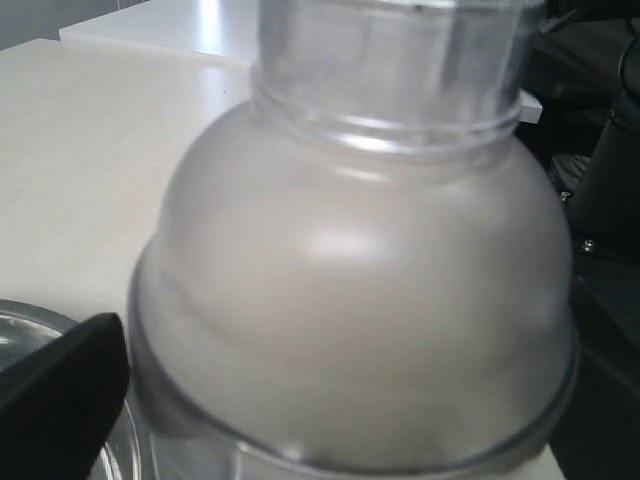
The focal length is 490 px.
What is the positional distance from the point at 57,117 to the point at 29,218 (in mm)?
210

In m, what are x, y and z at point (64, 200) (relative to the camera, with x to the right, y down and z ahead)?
(-0.209, -0.014, 0.409)

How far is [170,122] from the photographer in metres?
0.562

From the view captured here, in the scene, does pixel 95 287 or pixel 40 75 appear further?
pixel 40 75

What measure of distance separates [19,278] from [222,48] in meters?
0.563

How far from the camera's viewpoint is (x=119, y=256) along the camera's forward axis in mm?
352

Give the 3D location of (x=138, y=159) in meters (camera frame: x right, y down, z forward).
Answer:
(-0.175, -0.057, 0.481)

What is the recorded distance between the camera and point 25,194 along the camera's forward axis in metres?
0.411

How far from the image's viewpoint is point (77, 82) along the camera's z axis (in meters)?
0.645

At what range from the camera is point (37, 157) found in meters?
0.467

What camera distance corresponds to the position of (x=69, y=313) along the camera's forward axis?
30.1cm

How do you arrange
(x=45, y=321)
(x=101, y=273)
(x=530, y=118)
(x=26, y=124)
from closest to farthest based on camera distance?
(x=45, y=321) < (x=101, y=273) < (x=26, y=124) < (x=530, y=118)

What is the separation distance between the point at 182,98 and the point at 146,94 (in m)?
0.046

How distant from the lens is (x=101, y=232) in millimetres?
375

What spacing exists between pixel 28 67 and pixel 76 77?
0.078 meters

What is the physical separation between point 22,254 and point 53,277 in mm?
38

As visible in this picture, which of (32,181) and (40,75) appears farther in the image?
(40,75)

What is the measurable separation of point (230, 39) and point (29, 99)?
358 mm

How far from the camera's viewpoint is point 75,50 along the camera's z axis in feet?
2.501

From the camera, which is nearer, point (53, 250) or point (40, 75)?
point (53, 250)

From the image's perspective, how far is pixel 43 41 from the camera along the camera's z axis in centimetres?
78.9

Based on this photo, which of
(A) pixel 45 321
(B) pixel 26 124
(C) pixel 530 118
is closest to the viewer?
(A) pixel 45 321

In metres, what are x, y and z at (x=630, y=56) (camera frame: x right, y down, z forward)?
(0.223, -0.115, 0.355)
